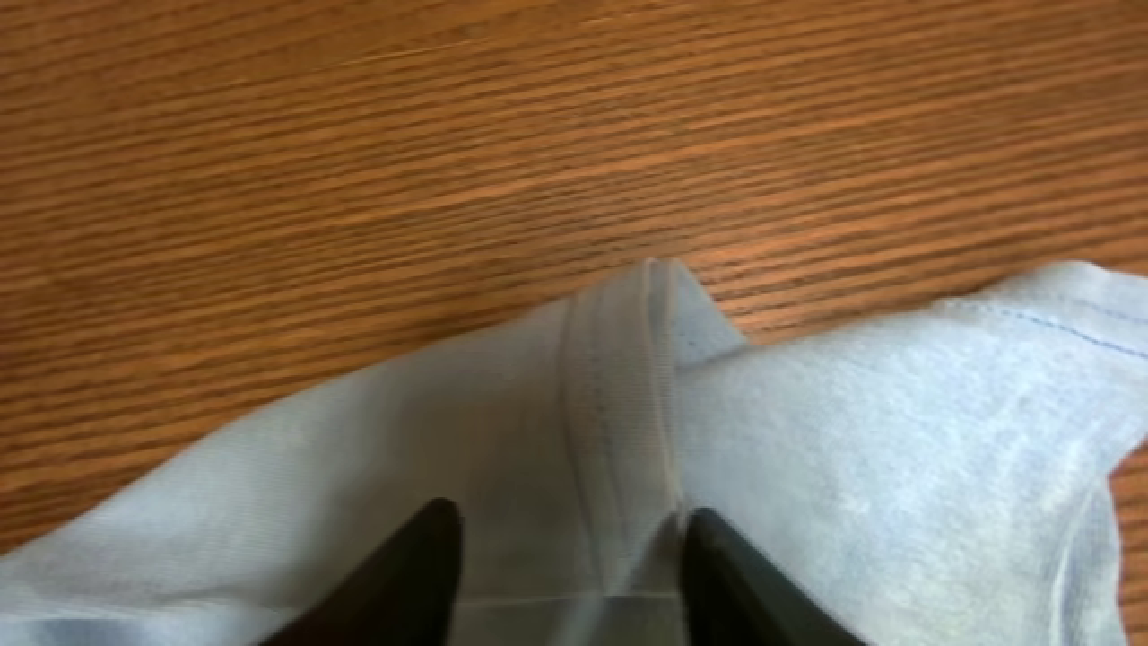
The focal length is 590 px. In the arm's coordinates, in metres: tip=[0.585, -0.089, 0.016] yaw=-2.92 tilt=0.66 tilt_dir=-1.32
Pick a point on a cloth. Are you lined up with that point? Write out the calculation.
Cloth: pixel (903, 442)
Where the gripper would land if it went straight down: (571, 524)
Gap right in the image ≈ 0.059 m
Gap up in the image ≈ 0.014 m
Image right, in the arm's axes = (cos(yaw), sin(yaw)) = (cos(-2.92), sin(-2.92)) = (-0.976, -0.220)
Image up, in the arm's axes = (-sin(yaw), cos(yaw)) = (0.220, -0.976)
Move = gap right × image right + gap up × image up = 0.059 × (-0.976, -0.220) + 0.014 × (0.220, -0.976) = (-0.055, -0.027) m
Goal = tip + move = (0.585, -0.089) + (-0.055, -0.027) = (0.530, -0.116) m
Distance to move = √((-0.055)² + (-0.027)²) = 0.061 m
Lined up (within 0.02 m)? 0.061 ≥ 0.02, so no
